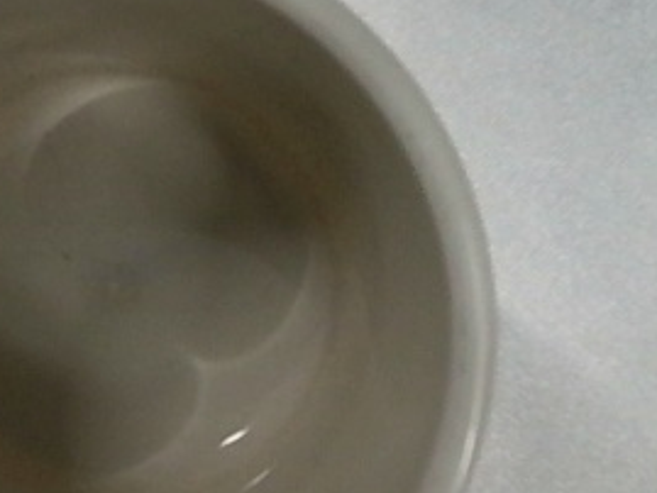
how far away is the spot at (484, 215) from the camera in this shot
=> It's roughly 0.194 m from the lens.
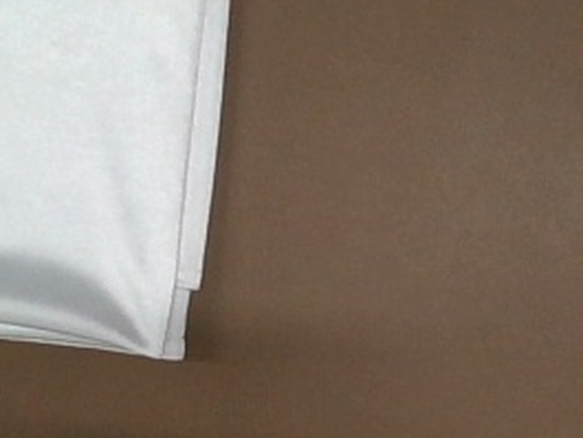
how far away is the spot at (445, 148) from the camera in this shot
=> It's roughly 0.448 m from the lens.
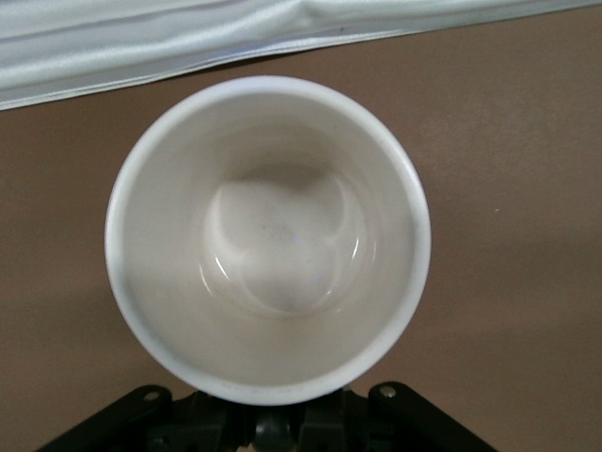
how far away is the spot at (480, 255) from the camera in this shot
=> It's roughly 0.213 m from the lens.
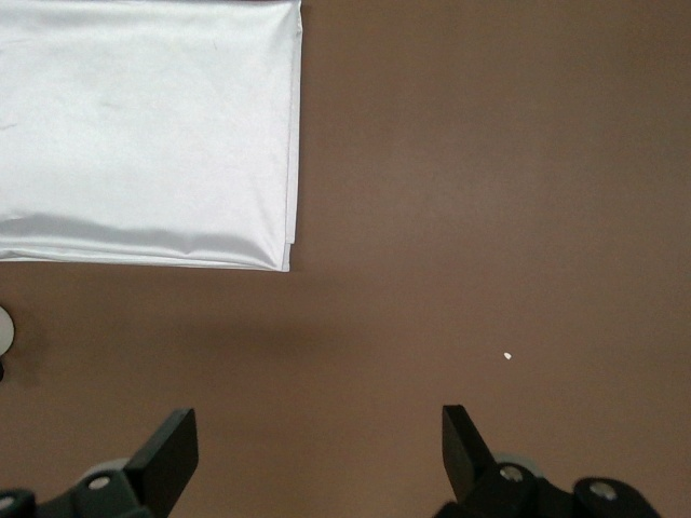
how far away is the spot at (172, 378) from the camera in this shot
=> It's roughly 0.583 m from the lens.
